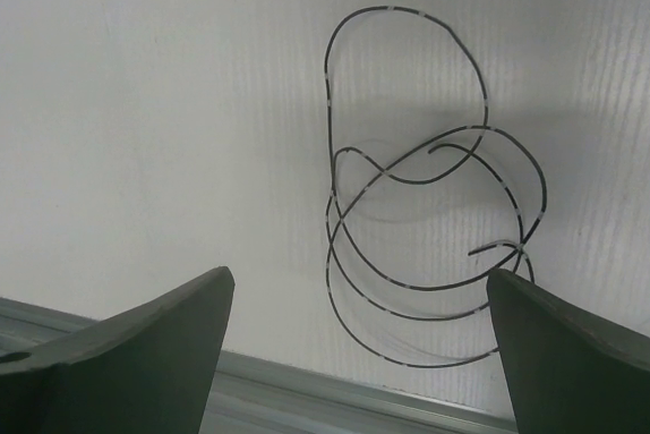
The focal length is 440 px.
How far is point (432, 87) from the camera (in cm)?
19.5
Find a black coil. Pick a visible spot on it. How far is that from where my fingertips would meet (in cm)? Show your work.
Where the fingertips would meet: pixel (356, 284), depth: about 14.9 cm
Black coil: pixel (338, 226), depth: about 23.2 cm
Ahead = object depth - fingertip depth = 23.2 - 14.9 = 8.3 cm
Right of the fingertips: about -1.0 cm
Down from the fingertips: about -2.1 cm
Straight-line distance = sqrt(ahead^2 + right^2 + down^2) = sqrt(8.3^2 + (-1.0)^2 + (-2.1)^2) = 8.6 cm
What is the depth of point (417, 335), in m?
0.239
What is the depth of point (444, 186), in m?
0.207
